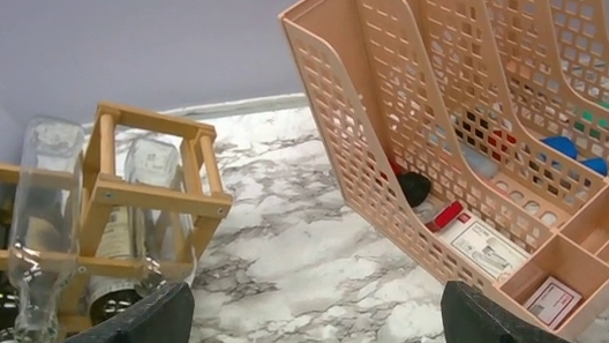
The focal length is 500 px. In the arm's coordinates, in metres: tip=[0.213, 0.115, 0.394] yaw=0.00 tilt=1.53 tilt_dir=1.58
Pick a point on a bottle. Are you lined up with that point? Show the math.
Bottle: at (43, 252)
Where the gripper would land if lowered straight down: below the image
Error right in the image ~ -0.298 m
Error up in the image ~ 0.175 m
Image right, in the arm's axes = (cos(yaw), sin(yaw)) = (cos(0.00), sin(0.00)) = (1.000, 0.000)
Image up, in the arm's axes = (-sin(yaw), cos(yaw)) = (0.000, 1.000)
Move = error right * image right + error up * image up = -0.298 * (1.000, 0.000) + 0.175 * (0.000, 1.000) = (-0.298, 0.175) m
New position = tip + move = (0.213, 0.115) + (-0.298, 0.175) = (-0.085, 0.290) m
Distance to move = sqrt((-0.298)**2 + 0.175**2) = 0.346 m
Lined up (within 0.02 m)? 0.346 >= 0.02, so no
